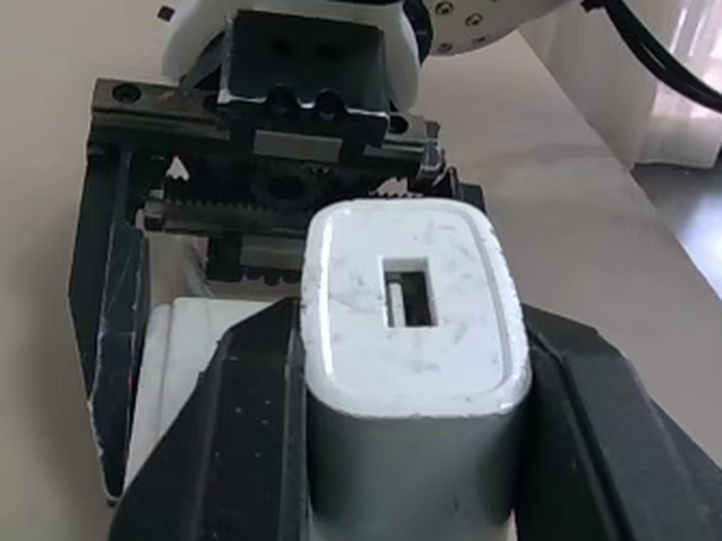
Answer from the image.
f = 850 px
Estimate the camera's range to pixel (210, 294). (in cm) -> ~20.1 cm
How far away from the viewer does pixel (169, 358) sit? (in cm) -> ~14.5 cm
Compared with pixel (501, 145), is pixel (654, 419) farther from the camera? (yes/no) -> No
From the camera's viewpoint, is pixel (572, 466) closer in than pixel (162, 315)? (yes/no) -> Yes
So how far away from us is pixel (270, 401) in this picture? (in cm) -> ~7.5 cm
